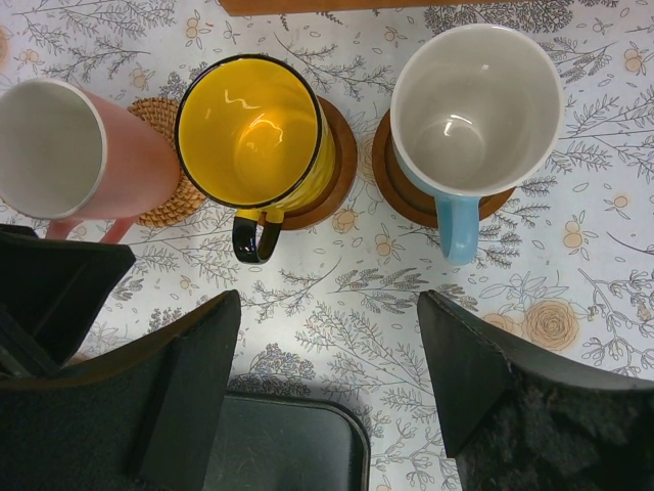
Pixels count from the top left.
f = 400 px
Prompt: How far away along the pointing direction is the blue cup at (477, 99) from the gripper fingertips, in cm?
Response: Close to 15.4cm.

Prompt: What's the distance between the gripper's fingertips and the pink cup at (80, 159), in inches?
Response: The gap is 9.3in.

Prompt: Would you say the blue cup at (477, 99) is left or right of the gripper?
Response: Right for the blue cup at (477, 99).

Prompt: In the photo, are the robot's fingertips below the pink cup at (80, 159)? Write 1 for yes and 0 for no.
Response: 1.

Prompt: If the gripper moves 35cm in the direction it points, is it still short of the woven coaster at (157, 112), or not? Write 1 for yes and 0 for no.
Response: 0

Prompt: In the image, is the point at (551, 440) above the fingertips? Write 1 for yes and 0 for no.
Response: 0.

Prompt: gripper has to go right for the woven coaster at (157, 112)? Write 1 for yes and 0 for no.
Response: 0

